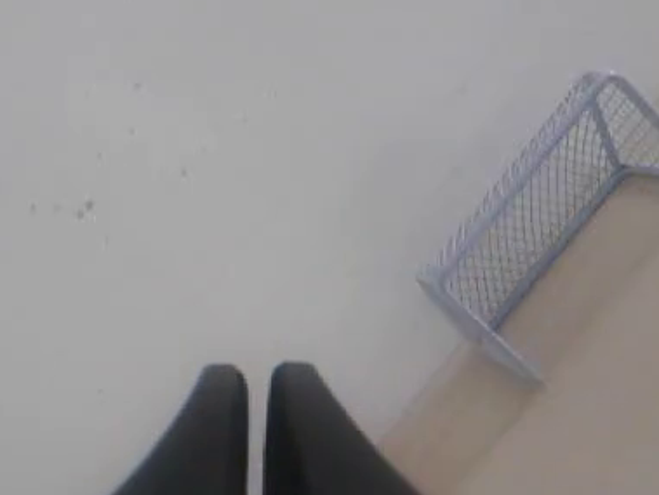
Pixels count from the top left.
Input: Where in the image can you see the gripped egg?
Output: I'd need a view that shows the gripped egg, and this one doesn't.
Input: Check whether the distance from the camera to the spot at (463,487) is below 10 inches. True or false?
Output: False
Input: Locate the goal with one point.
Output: (559,219)
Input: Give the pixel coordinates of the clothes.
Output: I'd need a view that shows the clothes, and this one doesn't.
